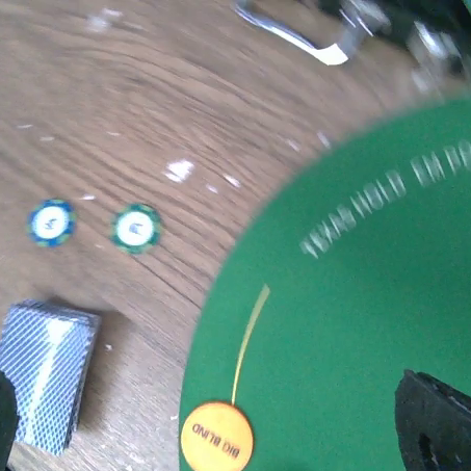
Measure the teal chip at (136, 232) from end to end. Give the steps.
Actual size ≈ 3.9 cm
Edge pixels: (136, 204), (136, 253)
Size in the image = 253 − 204 = 49 px
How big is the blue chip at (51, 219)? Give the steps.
Actual size ≈ 3.9 cm
Edge pixels: (51, 199), (51, 245)
Size in the image = 245 − 199 = 46 px
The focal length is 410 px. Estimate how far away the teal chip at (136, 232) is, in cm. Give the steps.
Distance = focal length × actual size ÷ size in the image = 410 × 3.9 ÷ 49 = 32.6 cm
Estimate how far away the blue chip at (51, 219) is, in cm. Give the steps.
Distance = focal length × actual size ÷ size in the image = 410 × 3.9 ÷ 46 = 34.8 cm
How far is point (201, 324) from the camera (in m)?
0.290
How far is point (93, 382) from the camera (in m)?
0.298
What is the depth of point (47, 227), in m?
0.324
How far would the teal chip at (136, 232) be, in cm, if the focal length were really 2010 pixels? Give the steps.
Distance = focal length × actual size ÷ size in the image = 2010 × 3.9 ÷ 49 = 160.0 cm
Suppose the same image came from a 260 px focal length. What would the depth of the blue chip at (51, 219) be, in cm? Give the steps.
Distance = focal length × actual size ÷ size in the image = 260 × 3.9 ÷ 46 = 22.0 cm
